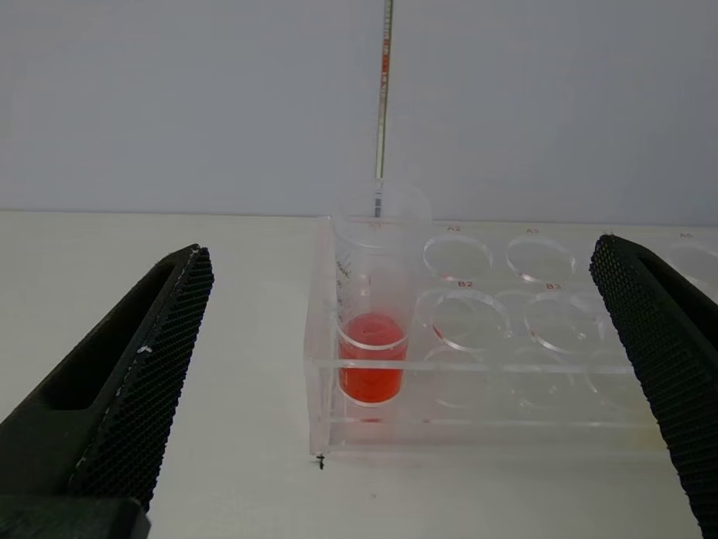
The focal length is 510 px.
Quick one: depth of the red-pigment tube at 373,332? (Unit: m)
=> roughly 0.201 metres
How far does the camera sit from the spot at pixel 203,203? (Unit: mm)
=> roughly 347 millimetres
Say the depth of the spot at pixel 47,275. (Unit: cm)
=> roughly 30.5 centimetres
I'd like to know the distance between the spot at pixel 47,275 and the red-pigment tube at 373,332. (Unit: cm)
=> roughly 22.1 centimetres
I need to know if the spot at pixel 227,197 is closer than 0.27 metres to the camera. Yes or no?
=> no
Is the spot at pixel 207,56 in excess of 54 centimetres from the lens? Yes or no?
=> no
